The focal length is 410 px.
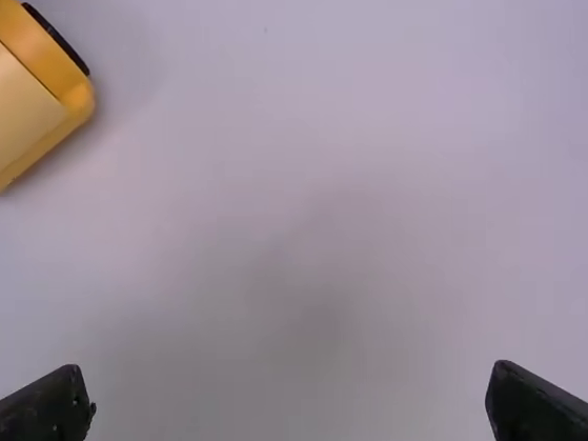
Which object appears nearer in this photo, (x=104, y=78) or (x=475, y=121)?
(x=104, y=78)

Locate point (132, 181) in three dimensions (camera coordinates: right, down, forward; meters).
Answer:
(-0.060, -0.014, 0.152)

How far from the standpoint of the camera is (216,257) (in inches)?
6.15

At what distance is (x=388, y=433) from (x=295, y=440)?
0.04 meters

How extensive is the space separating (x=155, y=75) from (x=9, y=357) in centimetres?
11.4

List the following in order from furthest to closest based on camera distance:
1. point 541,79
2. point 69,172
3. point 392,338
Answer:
1. point 541,79
2. point 392,338
3. point 69,172

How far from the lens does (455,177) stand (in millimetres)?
178

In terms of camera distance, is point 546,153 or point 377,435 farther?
point 546,153

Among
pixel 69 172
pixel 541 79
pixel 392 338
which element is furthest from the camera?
pixel 541 79

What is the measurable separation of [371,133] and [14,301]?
0.489ft

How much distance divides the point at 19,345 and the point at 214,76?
0.12m

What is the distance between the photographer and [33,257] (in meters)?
0.14

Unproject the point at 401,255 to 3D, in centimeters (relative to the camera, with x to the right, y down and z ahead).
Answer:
(4.4, 1.4, 17.1)

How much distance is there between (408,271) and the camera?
17.1 centimetres

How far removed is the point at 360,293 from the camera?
0.17m

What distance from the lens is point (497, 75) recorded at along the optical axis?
185mm

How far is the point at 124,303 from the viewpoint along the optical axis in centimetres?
14.9

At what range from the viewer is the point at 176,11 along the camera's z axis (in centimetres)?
15.9

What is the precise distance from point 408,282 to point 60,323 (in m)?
0.13

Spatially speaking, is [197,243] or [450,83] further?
[450,83]

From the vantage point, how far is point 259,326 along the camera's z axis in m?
0.16

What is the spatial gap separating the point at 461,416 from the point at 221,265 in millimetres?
119

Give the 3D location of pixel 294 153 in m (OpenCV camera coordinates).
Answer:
(0.000, -0.026, 0.165)
